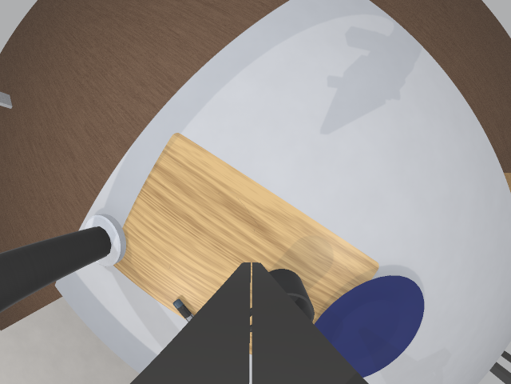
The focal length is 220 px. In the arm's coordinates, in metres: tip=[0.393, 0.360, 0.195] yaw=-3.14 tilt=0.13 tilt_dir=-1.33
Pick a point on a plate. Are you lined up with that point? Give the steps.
Plate: pixel (374, 322)
Going straight down, the gripper lands at: (255, 221)
Gap right in the picture ~ 0.216 m
Gap up in the picture ~ -0.190 m
Picture right, in the arm's axes = (cos(yaw), sin(yaw)) = (cos(-3.14), sin(-3.14)) = (-1.000, -0.002)
Picture up, in the arm's axes = (-sin(yaw), cos(yaw)) = (0.002, -1.000)
Move = gap right * picture right + gap up * picture up = 0.216 * (-1.000, -0.002) + (-0.190) * (0.002, -1.000) = (-0.216, 0.190) m
New position = tip + move = (0.393, 0.360) + (-0.216, 0.190) = (0.177, 0.550) m
Length of the move = sqrt((-0.216)**2 + 0.190**2) = 0.288 m
Lined up (within 0.02 m)? 0.288 >= 0.02, so no
